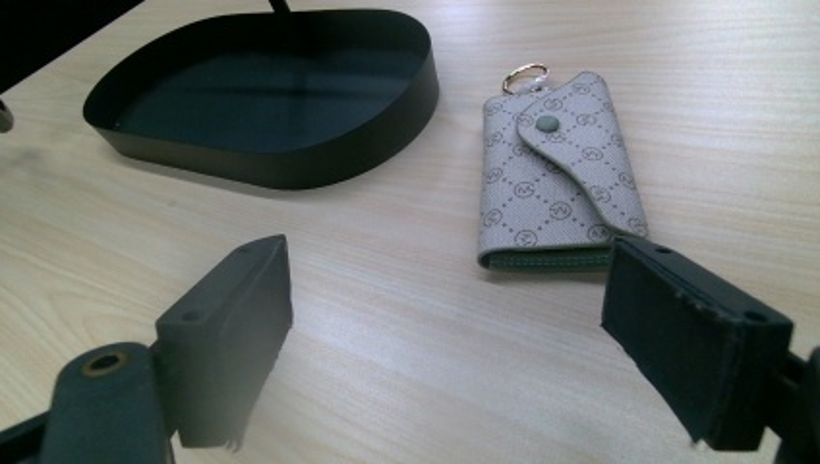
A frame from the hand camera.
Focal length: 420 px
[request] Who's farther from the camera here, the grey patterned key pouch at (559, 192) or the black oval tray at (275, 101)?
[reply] black oval tray
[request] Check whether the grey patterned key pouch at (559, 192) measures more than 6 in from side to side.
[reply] nope
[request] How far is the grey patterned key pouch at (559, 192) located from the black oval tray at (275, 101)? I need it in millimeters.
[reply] 229
